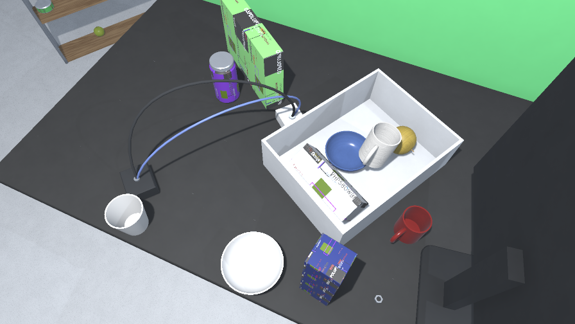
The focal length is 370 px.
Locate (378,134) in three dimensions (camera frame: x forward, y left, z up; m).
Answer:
(0.947, -0.236, 0.071)

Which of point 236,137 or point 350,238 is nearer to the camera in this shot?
point 350,238

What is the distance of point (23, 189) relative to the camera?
95.1 cm

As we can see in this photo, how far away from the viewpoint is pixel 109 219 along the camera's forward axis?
839mm

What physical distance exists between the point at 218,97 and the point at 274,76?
0.199m

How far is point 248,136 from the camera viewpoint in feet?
3.427

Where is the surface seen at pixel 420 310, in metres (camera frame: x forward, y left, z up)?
(0.807, -0.293, -0.327)

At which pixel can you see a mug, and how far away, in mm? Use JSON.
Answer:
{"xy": [378, 147], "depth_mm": 879}

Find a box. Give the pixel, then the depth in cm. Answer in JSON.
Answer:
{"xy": [328, 183], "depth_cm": 87.7}

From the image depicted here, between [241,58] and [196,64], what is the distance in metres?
0.174

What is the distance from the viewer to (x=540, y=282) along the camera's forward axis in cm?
54.1

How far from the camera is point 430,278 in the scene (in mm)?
843

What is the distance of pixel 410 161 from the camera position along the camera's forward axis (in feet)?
3.303

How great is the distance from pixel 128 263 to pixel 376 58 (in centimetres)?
133.2

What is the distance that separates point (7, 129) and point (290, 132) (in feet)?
5.986

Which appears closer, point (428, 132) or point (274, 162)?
point (274, 162)

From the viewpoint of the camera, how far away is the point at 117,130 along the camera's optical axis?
1049 millimetres

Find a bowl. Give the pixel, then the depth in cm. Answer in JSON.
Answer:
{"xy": [251, 263], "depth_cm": 86.0}

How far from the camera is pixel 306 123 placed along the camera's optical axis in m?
0.969

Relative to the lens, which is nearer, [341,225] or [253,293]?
[253,293]

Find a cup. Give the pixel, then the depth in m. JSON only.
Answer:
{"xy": [126, 215], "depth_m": 0.905}
